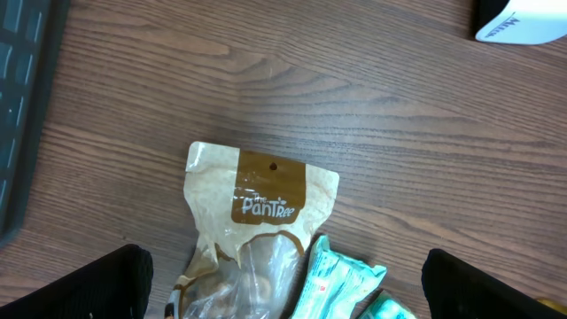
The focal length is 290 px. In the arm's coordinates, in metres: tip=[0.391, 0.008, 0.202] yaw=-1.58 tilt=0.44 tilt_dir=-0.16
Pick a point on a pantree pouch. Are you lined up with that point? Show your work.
Pantree pouch: at (260, 196)
Spot straight below the gripper: (269, 195)
Offset right in the image ≈ -0.008 m
Offset up in the image ≈ -0.001 m
Image right, in the arm's axes = (cos(yaw), sin(yaw)) = (cos(-1.58), sin(-1.58)) = (-0.009, -1.000)
Image up, in the arm's axes = (-sin(yaw), cos(yaw)) = (1.000, -0.009)
Move = offset right × image right + offset up × image up = -0.008 × (-0.009, -1.000) + (-0.001) × (1.000, -0.009) = (-0.001, 0.008) m
New position = tip + move = (0.391, 0.008) + (-0.001, 0.008) = (0.390, 0.016) m
Distance to move = √((-0.001)² + 0.008²) = 0.008 m
Lined up (within 0.02 m)? 0.008 < 0.02, so yes
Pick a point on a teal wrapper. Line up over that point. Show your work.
Teal wrapper: at (341, 280)
Spot straight below the gripper: (269, 195)
Offset right in the image ≈ 0.071 m
Offset up in the image ≈ -0.085 m
Image right, in the arm's axes = (cos(yaw), sin(yaw)) = (cos(-1.58), sin(-1.58)) = (-0.009, -1.000)
Image up, in the arm's axes = (-sin(yaw), cos(yaw)) = (1.000, -0.009)
Move = offset right × image right + offset up × image up = 0.071 × (-0.009, -1.000) + (-0.085) × (1.000, -0.009) = (-0.086, -0.070) m
New position = tip + move = (0.391, 0.008) + (-0.086, -0.070) = (0.305, -0.062) m
Distance to move = √((-0.086)² + (-0.070)²) = 0.111 m
Lined up before moving (within 0.02 m)? 0.111 ≥ 0.02, so no
